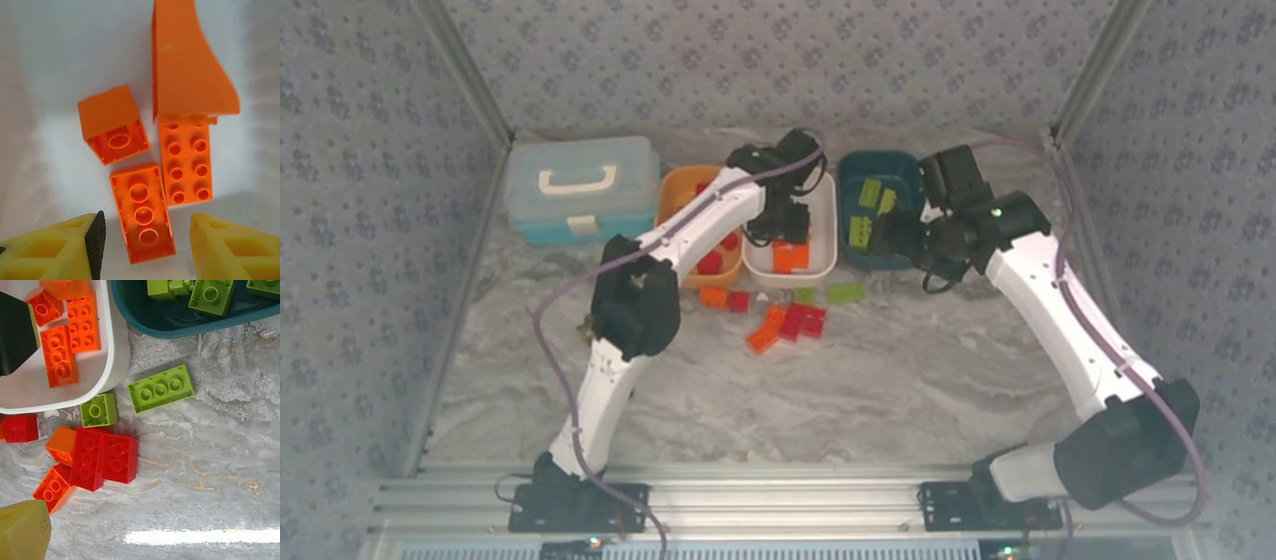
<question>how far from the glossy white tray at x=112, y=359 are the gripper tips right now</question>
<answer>17.7 centimetres.</answer>
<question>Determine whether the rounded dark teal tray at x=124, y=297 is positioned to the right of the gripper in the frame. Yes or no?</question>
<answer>No.</answer>
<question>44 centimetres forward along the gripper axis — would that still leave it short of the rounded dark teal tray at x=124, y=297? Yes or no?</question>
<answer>No.</answer>
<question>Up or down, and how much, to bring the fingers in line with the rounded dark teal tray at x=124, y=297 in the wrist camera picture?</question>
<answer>4.1 centimetres up.</answer>
